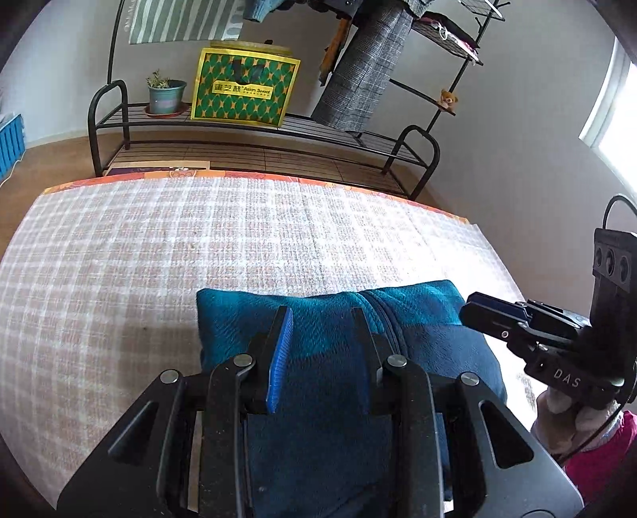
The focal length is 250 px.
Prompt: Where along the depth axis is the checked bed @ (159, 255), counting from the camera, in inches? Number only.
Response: 11

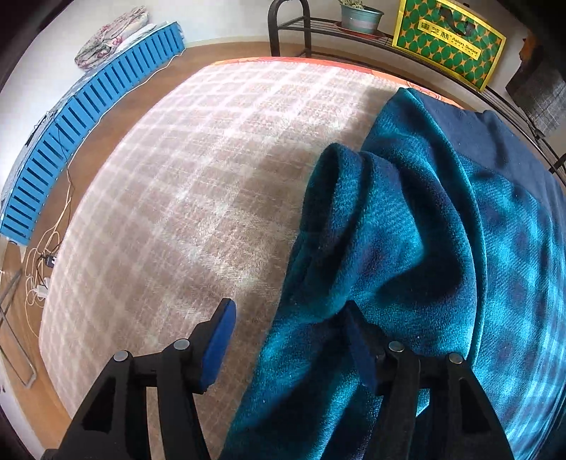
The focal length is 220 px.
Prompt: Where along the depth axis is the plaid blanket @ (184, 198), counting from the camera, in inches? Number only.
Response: 6

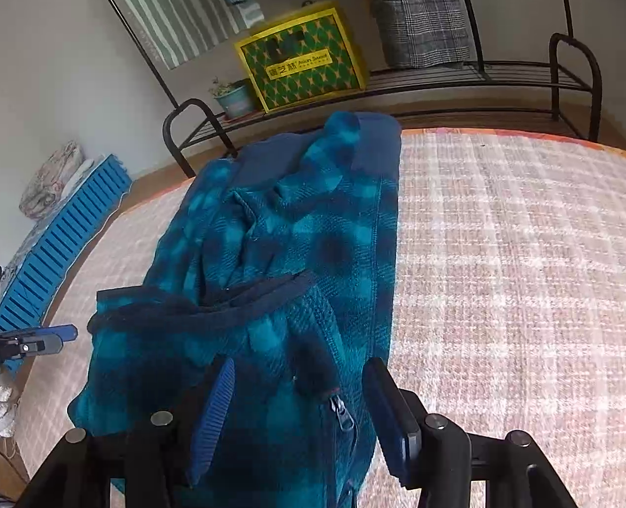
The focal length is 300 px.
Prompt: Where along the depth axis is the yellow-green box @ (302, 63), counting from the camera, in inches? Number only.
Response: 30

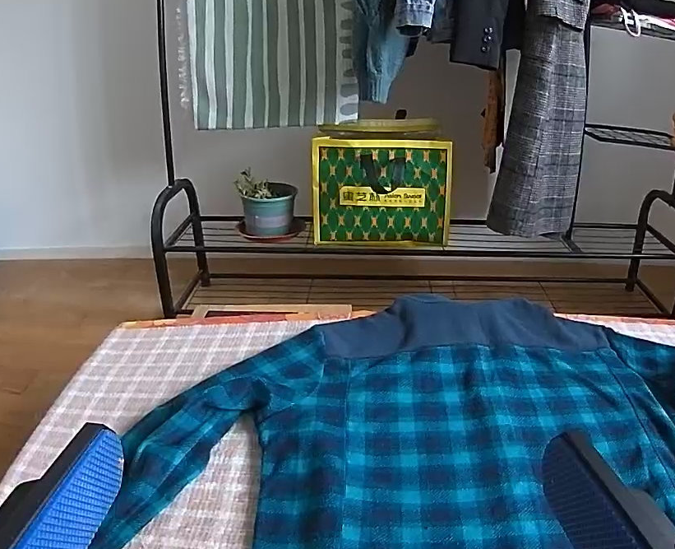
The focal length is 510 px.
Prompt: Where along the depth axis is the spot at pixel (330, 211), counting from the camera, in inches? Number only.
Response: 48

